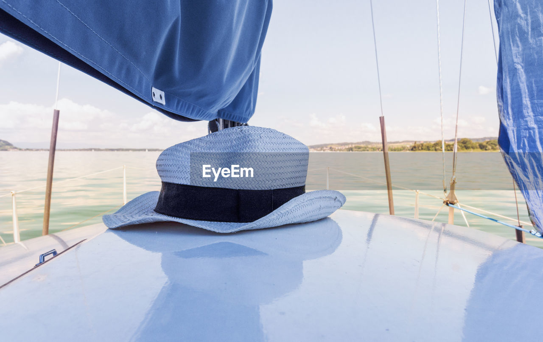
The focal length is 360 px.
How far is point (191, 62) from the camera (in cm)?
42.4
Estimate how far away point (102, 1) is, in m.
0.277
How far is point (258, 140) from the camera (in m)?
0.485
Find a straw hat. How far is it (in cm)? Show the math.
Location: (230, 185)
Endpoints: (102, 217), (340, 193)
Apparent size = √((340 − 102)² + (217 − 193)²) = 239 px
Actual size ≈ 31.5 cm
Distance from the camera = focal length × actual size / apparent size = 360 × 31.5 / 239 = 47.4 cm
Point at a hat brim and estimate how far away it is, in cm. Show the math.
Location: (273, 219)
Endpoints: (102, 217), (345, 201)
Apparent size = √((345 − 102)² + (217 − 201)²) = 244 px
Actual size ≈ 32.7 cm
Distance from the camera = focal length × actual size / apparent size = 360 × 32.7 / 244 = 48.2 cm
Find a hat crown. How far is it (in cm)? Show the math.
Location: (241, 153)
Endpoints: (156, 162), (307, 159)
Apparent size = √((307 − 156)² + (162 − 159)²) = 151 px
Actual size ≈ 20.2 cm
Distance from the camera = focal length × actual size / apparent size = 360 × 20.2 / 151 = 48.2 cm
